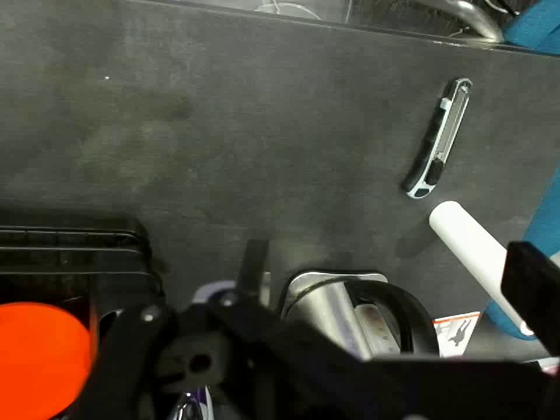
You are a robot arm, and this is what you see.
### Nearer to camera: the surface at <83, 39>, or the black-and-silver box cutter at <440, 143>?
the surface at <83, 39>

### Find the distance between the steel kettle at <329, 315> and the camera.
581 millimeters

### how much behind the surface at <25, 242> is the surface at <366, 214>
140 millimeters

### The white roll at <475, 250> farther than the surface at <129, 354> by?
449 millimeters

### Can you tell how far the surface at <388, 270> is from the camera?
654 millimeters

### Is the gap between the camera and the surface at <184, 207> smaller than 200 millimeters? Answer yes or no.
no

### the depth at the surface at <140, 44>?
406 millimeters

